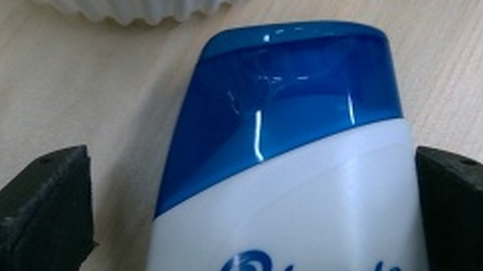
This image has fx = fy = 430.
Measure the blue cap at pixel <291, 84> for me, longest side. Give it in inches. 1.9 inches
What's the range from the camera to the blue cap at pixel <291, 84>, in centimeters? 8.1 centimeters
